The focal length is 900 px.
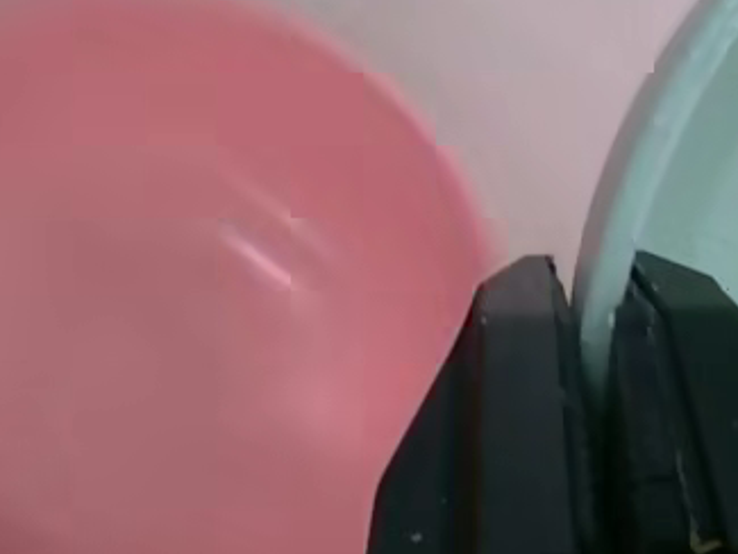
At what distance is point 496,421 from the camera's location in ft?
0.22

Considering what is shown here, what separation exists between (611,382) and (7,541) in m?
0.15

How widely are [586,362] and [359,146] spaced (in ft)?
0.62

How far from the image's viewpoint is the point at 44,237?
0.22 metres

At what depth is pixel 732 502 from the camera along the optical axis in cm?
6.0

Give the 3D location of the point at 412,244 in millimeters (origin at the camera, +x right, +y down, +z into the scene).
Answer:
(13, -10, 254)

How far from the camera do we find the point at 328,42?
0.27 m

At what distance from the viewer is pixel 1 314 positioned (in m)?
0.21

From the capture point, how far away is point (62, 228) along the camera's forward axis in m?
0.22

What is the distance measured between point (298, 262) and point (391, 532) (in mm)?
179

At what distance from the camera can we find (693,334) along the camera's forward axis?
0.07 metres

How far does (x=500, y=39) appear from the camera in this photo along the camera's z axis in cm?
31.8

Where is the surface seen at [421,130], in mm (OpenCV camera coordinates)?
(16, -45, 271)

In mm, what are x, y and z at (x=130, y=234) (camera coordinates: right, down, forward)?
(-57, -11, 228)

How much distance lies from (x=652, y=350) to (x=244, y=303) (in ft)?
0.56

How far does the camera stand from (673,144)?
74 millimetres

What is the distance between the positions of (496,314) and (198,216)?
0.17m
